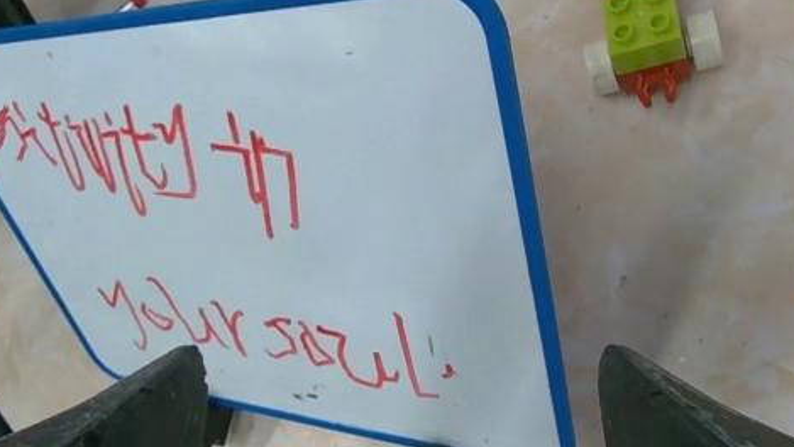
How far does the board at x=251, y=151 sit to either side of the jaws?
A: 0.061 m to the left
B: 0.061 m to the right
A
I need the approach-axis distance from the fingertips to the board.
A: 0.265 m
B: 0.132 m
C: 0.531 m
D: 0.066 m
B
